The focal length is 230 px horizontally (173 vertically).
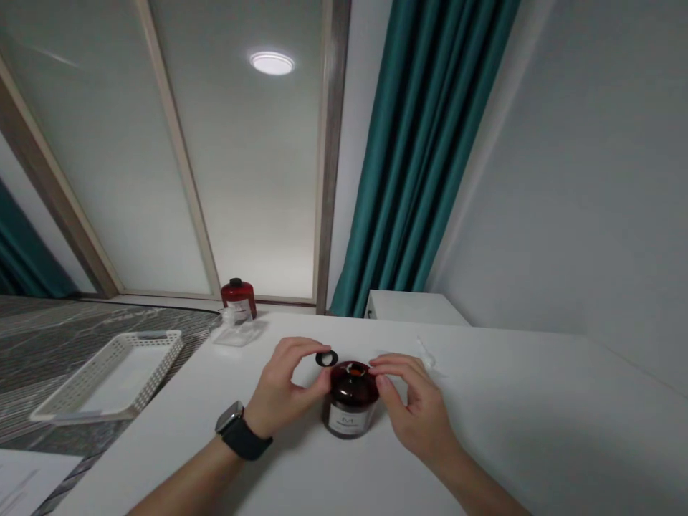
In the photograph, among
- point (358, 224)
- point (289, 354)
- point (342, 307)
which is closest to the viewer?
point (289, 354)

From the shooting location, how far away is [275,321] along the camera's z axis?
0.561 m

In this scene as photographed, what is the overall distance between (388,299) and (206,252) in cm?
131.4

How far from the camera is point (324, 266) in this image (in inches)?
57.45

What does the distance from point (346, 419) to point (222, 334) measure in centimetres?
35.8

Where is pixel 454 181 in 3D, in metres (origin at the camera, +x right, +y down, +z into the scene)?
(0.474, -0.444, 1.037)

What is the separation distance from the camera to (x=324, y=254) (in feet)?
4.592

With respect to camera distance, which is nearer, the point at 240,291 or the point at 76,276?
the point at 240,291

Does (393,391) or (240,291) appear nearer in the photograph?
(393,391)

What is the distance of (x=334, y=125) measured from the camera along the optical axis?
1.022 m

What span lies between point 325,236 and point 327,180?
1.300ft

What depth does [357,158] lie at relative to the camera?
43.99 inches

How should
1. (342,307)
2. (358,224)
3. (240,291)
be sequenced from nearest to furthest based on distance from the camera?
(240,291)
(358,224)
(342,307)

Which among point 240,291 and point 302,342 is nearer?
point 302,342

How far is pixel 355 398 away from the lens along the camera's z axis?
278mm

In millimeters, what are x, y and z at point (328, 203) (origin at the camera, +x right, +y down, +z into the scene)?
(-85, -377, 1182)

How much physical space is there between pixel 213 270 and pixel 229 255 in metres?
0.190

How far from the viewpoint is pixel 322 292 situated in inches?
61.29

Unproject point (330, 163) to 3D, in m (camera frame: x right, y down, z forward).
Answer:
(-0.072, -0.615, 1.114)

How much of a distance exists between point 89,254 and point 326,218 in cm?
188.9

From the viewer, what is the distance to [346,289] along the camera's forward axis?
1398 millimetres

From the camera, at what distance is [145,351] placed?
626 millimetres

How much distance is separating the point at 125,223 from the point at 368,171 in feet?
5.485
